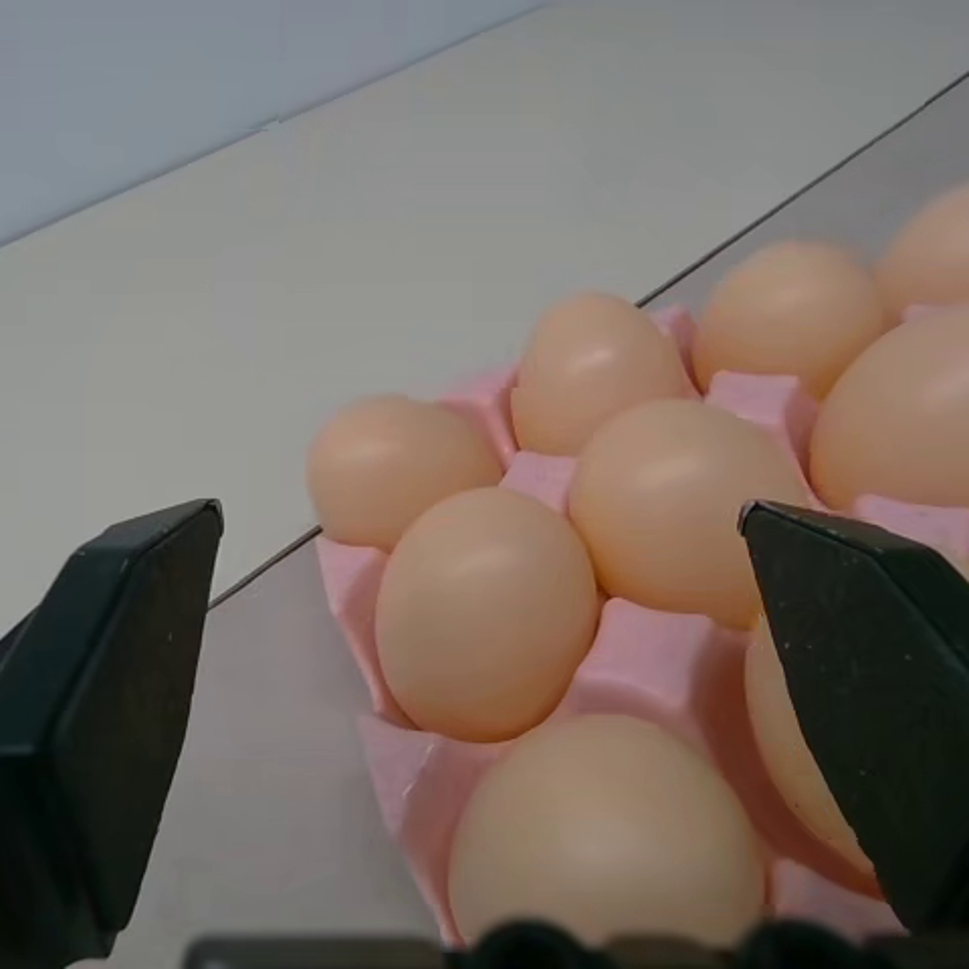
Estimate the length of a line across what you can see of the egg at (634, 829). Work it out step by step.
Actual span: about 3.9 cm
Opposite edges: (459, 827), (752, 831)
Span in the image = sqrt((752 - 459)^2 + (831 - 827)^2) = 293 px
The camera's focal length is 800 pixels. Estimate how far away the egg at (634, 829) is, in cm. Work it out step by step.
Distance = focal length * actual span / span in the image = 800 * 3.9 / 293 = 10.6 cm
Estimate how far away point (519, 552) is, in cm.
12.9
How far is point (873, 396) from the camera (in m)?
0.139
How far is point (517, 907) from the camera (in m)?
0.098
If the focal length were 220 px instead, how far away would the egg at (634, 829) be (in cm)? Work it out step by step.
Distance = focal length * actual span / span in the image = 220 * 3.9 / 293 = 2.9 cm
